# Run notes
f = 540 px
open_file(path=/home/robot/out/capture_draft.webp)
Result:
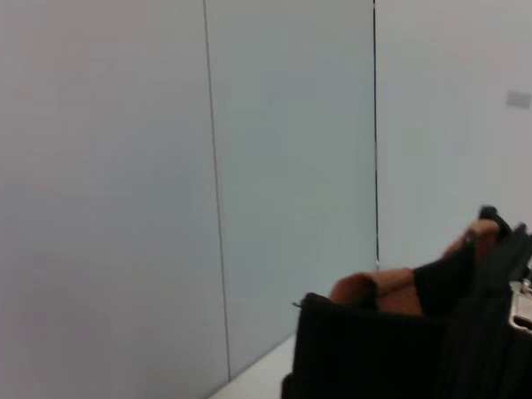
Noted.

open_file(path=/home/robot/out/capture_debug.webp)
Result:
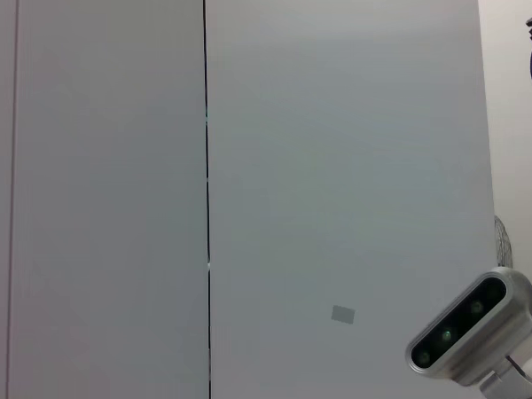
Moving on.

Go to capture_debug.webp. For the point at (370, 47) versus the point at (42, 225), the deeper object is the point at (370, 47).
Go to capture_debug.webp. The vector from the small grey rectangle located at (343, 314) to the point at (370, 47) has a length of 15.3 inches.
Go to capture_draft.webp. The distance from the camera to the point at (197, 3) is 19.9 inches.
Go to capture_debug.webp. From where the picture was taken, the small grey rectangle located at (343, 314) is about 30.6 inches away.
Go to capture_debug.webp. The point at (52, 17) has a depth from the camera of 20.5 inches.
